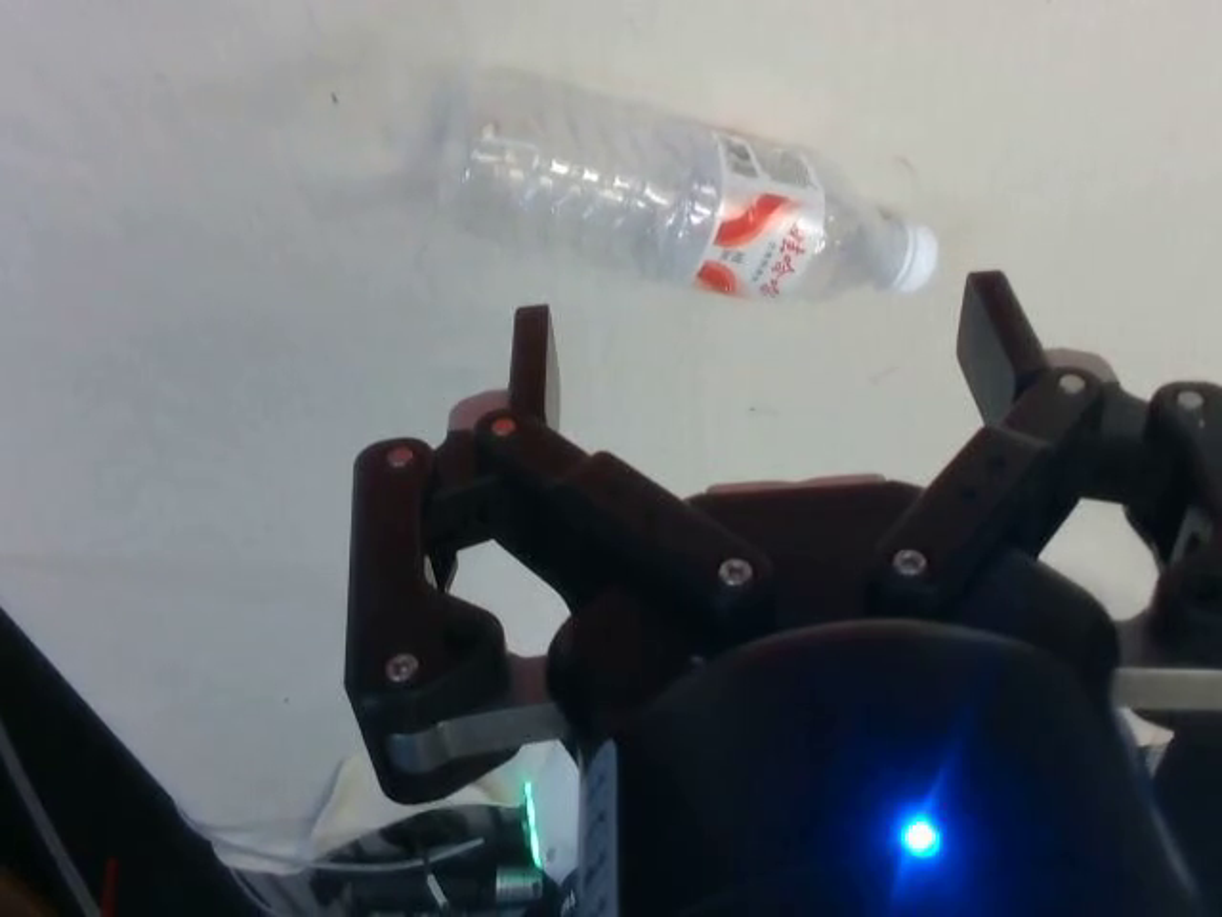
### Turning the photo upside down by spinning it 180 degrees, on which side would the white cap at [919, 268] appear, right or left?
Left

### Which side edge of the image is the white cap at [919, 268] close to, left or right?
Right

